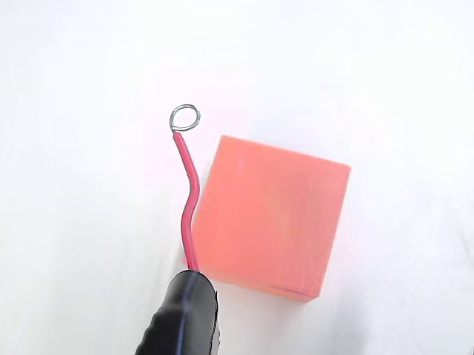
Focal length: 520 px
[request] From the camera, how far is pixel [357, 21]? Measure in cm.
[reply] Estimated at 24.9 centimeters.
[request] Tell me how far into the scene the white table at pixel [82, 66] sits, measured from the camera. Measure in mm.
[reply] Its depth is about 244 millimeters.
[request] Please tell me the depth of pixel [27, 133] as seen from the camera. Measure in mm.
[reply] 234 millimeters.
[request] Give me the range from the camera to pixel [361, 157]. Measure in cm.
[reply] It's 22.9 centimeters away.
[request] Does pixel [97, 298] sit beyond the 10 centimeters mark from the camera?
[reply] yes
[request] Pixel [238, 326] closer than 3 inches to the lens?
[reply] no
